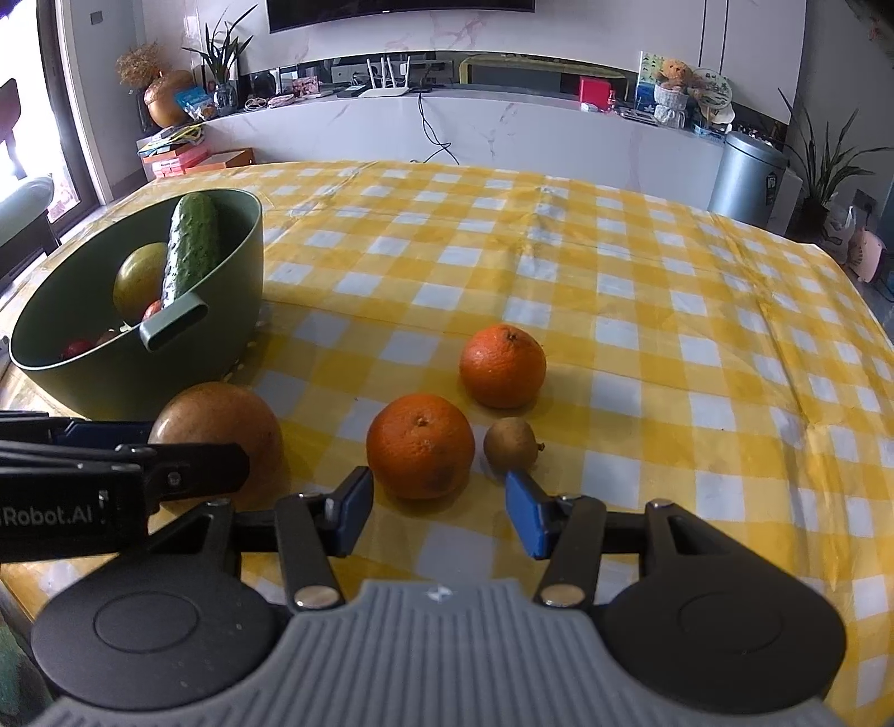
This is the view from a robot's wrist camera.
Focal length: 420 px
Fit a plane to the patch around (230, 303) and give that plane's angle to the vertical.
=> ~14 degrees
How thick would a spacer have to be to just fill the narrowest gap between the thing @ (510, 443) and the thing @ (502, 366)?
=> ~18 mm
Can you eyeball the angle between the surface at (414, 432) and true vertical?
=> ~80 degrees
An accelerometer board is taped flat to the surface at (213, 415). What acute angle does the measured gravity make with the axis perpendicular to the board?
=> ~23 degrees
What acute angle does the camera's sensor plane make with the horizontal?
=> ~45 degrees
